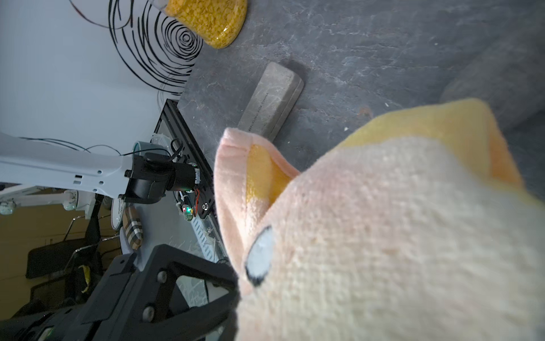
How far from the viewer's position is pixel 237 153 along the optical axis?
0.310 ft

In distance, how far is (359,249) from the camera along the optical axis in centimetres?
4.8

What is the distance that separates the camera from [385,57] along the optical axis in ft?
0.793

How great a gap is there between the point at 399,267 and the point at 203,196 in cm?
43.8

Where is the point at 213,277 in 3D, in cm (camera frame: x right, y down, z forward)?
(-3.9, 7.2, 13.8)

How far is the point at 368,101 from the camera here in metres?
0.250

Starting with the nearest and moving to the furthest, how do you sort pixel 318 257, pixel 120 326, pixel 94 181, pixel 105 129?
pixel 318 257 → pixel 120 326 → pixel 94 181 → pixel 105 129

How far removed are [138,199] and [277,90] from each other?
0.323 meters

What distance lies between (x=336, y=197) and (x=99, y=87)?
2.302 feet

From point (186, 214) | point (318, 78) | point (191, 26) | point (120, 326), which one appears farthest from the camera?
point (186, 214)

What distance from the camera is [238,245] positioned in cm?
8.8

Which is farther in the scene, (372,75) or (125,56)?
(125,56)

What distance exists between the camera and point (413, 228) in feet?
0.152

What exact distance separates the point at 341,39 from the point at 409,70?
0.108 metres

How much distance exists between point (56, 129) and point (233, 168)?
72.0 cm

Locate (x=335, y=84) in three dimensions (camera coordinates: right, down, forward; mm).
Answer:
(100, -116, 280)

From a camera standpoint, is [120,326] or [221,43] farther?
[221,43]

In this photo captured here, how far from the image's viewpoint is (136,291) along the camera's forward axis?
113 millimetres

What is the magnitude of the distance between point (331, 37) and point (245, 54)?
0.196 metres

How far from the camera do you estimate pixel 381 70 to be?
9.58 inches

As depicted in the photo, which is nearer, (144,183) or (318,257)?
(318,257)

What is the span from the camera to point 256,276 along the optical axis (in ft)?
0.199

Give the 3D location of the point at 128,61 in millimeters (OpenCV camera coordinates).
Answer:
(-377, -275, 517)
